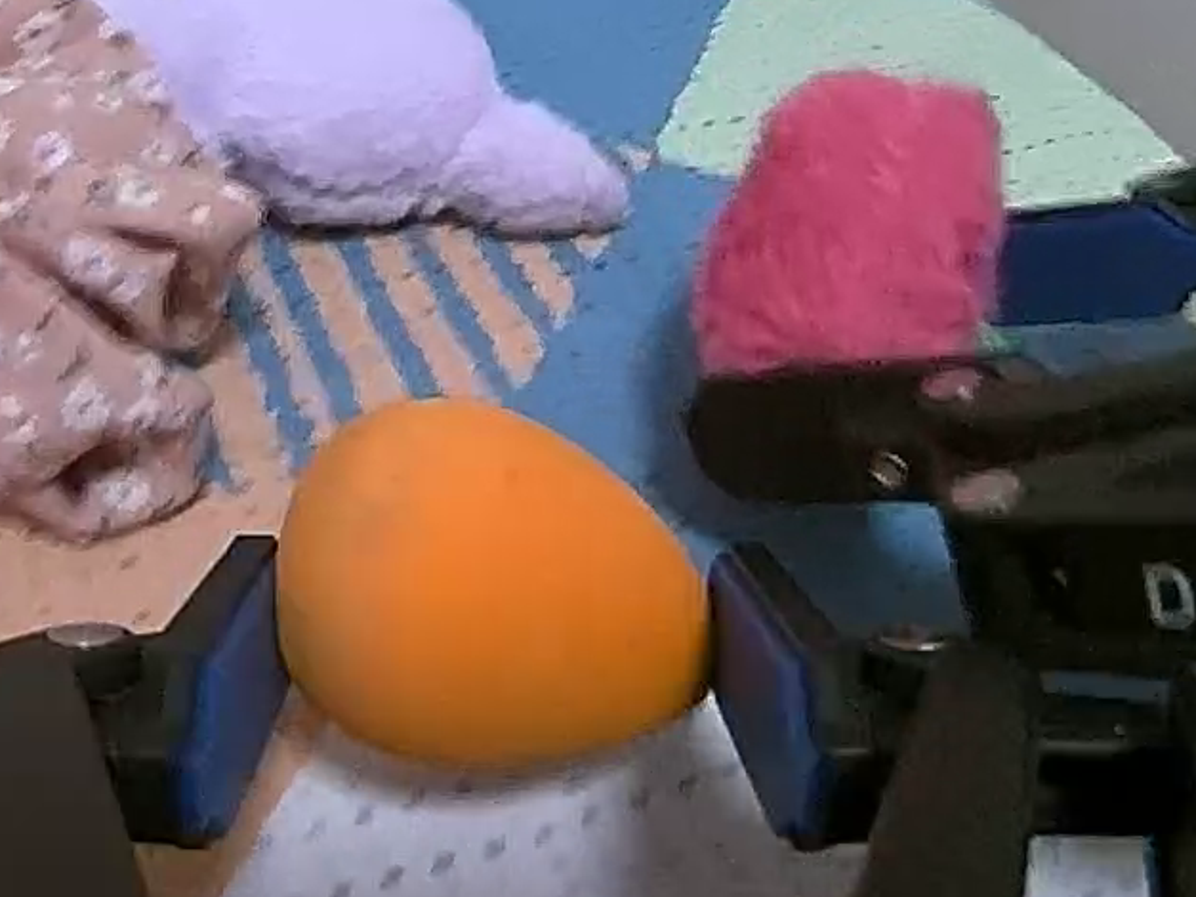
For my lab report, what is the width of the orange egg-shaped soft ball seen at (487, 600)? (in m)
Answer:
about 0.045m
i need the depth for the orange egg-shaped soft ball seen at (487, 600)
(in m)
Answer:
about 0.139m
